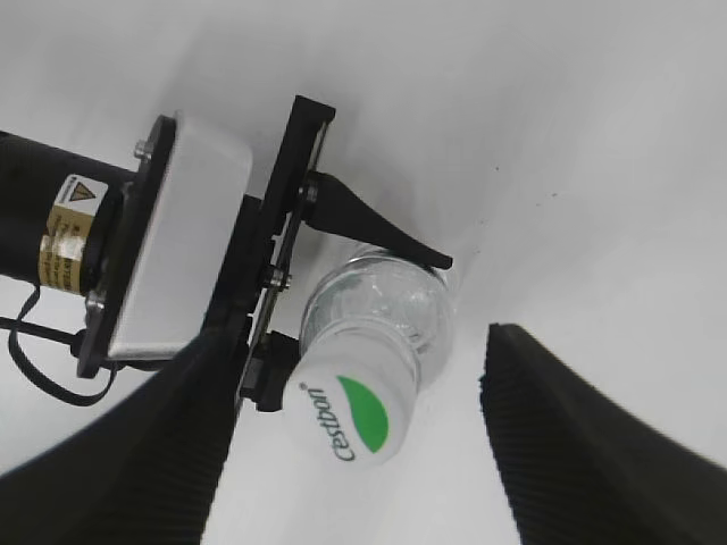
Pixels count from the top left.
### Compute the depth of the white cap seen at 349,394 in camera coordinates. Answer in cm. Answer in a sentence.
Seen from the camera, the white cap seen at 349,394 lies at a depth of 13.2 centimetres.

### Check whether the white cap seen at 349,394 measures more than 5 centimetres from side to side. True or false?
false

